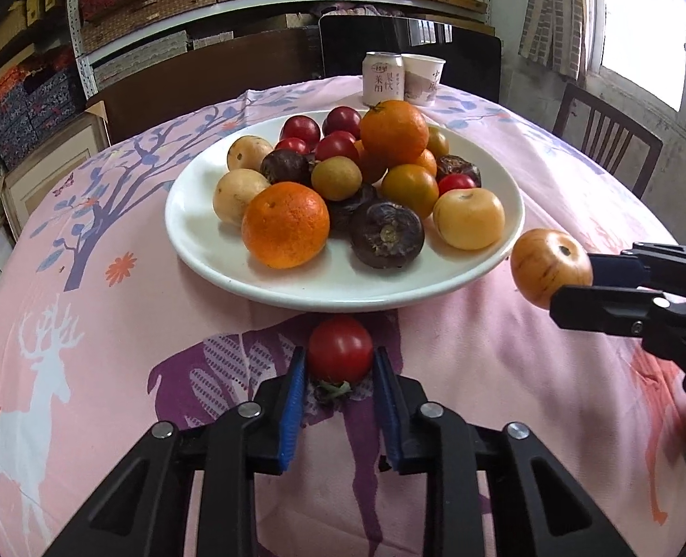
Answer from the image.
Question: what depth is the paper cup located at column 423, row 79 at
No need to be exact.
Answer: The z-distance from the camera to the paper cup located at column 423, row 79 is 36 cm.

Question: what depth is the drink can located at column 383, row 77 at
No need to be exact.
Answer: The z-distance from the camera to the drink can located at column 383, row 77 is 35 cm.

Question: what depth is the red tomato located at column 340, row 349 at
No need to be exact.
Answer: The z-distance from the camera to the red tomato located at column 340, row 349 is 11 cm.

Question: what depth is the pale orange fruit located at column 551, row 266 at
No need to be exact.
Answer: The z-distance from the camera to the pale orange fruit located at column 551, row 266 is 10 cm.

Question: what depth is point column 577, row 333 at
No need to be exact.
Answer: The z-distance from the camera to point column 577, row 333 is 13 cm.

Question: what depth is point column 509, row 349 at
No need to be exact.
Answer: The z-distance from the camera to point column 509, row 349 is 13 cm.

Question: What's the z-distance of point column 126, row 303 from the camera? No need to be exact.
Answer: Point column 126, row 303 sits 15 cm from the camera.

